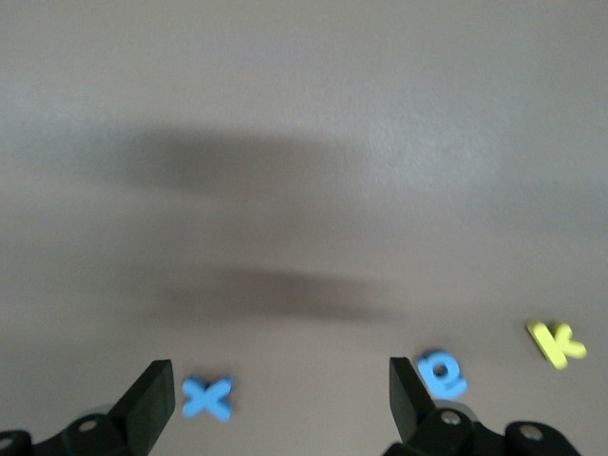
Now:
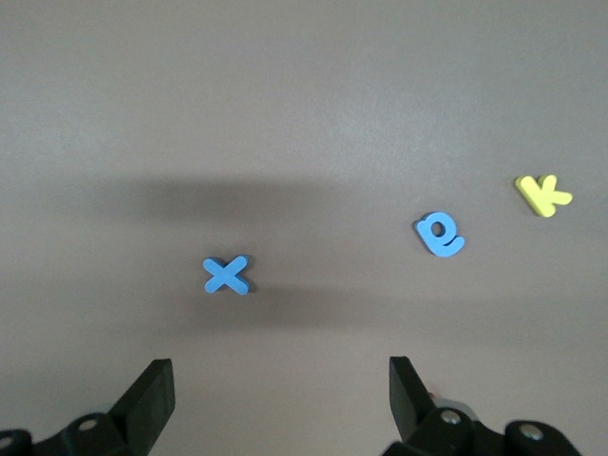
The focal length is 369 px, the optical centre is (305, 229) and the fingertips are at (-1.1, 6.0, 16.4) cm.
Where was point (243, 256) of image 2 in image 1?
[227, 381]
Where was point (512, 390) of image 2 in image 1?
out of view
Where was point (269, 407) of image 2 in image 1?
out of view
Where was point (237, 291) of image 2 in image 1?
[217, 417]
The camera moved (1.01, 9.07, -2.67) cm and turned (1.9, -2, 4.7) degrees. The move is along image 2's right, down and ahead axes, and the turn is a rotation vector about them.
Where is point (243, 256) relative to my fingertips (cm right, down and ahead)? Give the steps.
Same point in image 1: (227, 381)
Lens distortion: small
With the camera's turn undone = (227, 381) rotated by (-1.9, 2, -4.7) degrees = (253, 400)
Parallax in y = 400 − 256 = 144 px
Pixels from centre = 400 − 229 = 171 px
Depth = (focal length × move down − pixels from centre × move ahead) ÷ parallax = (369 × 9.07 − 171 × (-2.67)) ÷ 144 = (3346.83 − (-456.57)) ÷ 144 = 3803.4 ÷ 144 = 26.4 cm
Right of the camera = (x − centre x) × depth ÷ focal length = (243 − 305) × 26.4 ÷ 369 = -4.4 cm
Down from the camera = (y − centre y) × depth ÷ focal length = (256 − 229) × 26.4 ÷ 369 = 1.9 cm
Offset = (right, down, depth) − fingertips = (-4.4, 1.9, 26.4) − (-1.1, 6.0, 16.4) = (-3.3, -4.1, 10.0) cm
Between the fingers? no
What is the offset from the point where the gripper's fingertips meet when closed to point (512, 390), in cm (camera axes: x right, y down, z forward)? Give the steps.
Same point in image 1: out of view, so can't triangulate
Depth ≈ 27.8 cm
Right of the camera ≈ 15.8 cm
Down from the camera ≈ 12.3 cm
Offset = (right, down, depth) − fingertips = (15.8, 12.3, 27.8) − (-1.1, 6.0, 16.4) = (16.9, 6.3, 11.4) cm
Between the fingers? no
